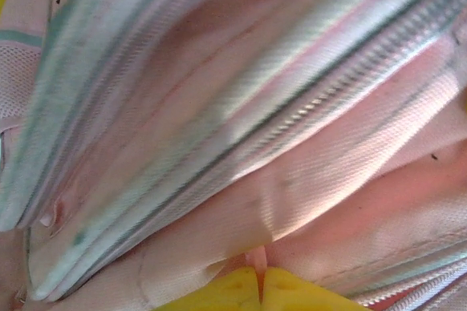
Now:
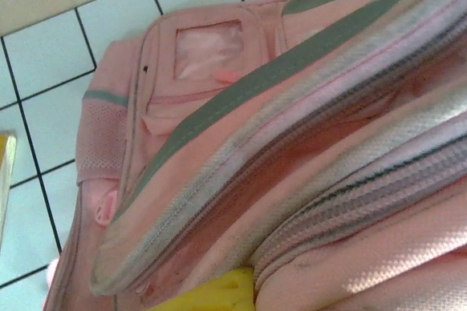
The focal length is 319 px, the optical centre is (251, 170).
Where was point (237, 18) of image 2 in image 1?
out of view
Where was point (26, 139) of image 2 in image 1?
out of view
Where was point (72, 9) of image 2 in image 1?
out of view
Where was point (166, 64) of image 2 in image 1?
out of view
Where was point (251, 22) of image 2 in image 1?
out of view
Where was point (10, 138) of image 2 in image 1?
out of view
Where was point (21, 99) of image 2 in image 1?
out of view
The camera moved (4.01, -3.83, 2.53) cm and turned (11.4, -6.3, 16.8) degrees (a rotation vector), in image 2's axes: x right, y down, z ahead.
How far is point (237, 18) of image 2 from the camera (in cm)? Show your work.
Same point in image 1: out of view, so can't triangulate
Depth by eye ≈ 35.6 cm
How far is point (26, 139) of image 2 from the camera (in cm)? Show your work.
Same point in image 1: out of view, so can't triangulate
Depth by eye ≈ 36.6 cm
